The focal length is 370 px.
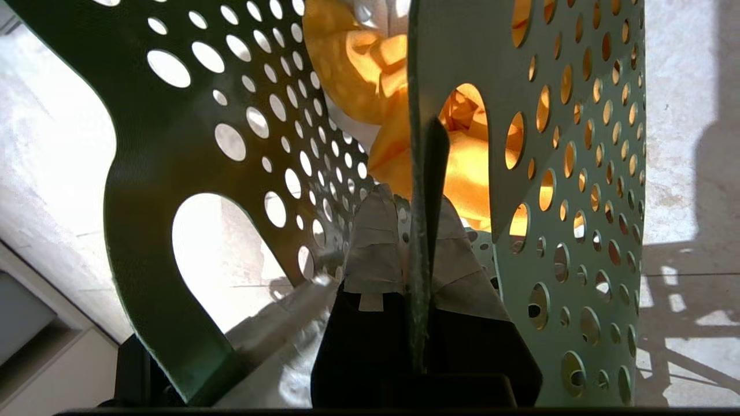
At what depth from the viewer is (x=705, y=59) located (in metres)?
0.304

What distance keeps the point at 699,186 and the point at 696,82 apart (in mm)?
112

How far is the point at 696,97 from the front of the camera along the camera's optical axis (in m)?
0.322

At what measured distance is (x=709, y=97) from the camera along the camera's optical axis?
0.318m

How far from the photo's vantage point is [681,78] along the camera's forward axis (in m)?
0.318

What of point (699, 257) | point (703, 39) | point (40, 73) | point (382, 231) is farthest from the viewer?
point (40, 73)

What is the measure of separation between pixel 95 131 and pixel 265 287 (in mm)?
467

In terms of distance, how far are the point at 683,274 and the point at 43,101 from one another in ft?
3.596

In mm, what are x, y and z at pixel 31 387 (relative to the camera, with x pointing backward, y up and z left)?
(-1287, -621, 1171)

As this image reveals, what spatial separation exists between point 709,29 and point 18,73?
1.033 metres

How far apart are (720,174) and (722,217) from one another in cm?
5.6

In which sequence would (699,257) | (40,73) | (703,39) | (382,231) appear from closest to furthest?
(382,231)
(703,39)
(699,257)
(40,73)

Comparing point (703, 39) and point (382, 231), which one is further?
point (703, 39)

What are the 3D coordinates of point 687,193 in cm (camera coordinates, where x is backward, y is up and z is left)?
(-37.8, 1.5, -32.7)

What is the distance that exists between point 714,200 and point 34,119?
1145mm

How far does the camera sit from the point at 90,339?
1445 millimetres

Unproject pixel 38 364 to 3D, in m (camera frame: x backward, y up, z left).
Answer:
(-1.328, -0.561, 1.186)

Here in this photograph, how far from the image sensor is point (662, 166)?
1.209 ft

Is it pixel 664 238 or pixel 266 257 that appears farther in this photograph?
pixel 266 257

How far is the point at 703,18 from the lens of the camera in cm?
28.9

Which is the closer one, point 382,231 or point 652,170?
point 382,231

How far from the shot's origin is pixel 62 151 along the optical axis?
821mm

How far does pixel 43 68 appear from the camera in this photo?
677 millimetres
